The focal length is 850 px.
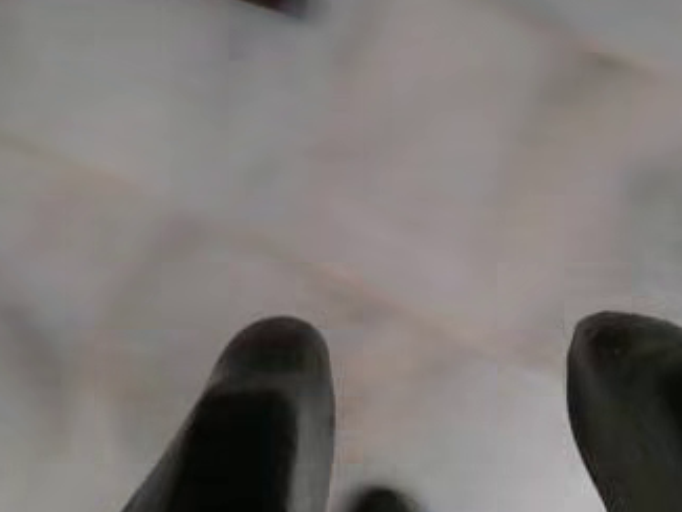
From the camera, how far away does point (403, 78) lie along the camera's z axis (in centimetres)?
79.1

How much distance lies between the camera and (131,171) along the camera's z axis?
801mm

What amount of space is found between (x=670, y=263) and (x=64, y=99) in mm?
568

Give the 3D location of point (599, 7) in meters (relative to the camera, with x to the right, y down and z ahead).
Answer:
(0.241, -0.230, 0.793)

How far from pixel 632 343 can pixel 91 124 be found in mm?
787

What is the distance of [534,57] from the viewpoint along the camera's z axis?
78.5 centimetres

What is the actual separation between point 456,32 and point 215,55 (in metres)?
0.228

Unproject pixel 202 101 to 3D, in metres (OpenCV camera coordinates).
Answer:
(-0.129, -0.143, 0.807)

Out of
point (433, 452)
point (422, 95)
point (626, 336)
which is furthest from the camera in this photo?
point (422, 95)

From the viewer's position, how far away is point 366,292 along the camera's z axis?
0.705m

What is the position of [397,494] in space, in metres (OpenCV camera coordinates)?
(0.044, 0.184, 0.649)

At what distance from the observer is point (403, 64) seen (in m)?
0.796

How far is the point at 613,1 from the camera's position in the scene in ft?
2.602

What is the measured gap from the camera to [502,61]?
0.787 meters

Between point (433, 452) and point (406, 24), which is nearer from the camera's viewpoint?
point (433, 452)

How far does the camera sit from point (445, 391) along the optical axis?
660 millimetres

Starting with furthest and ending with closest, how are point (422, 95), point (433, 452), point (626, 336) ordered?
point (422, 95) > point (433, 452) > point (626, 336)

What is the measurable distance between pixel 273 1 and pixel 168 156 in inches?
6.71

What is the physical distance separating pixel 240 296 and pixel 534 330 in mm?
250

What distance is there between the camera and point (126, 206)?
0.792m

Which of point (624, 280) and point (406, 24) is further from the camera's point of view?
point (406, 24)

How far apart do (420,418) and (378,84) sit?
0.315 meters
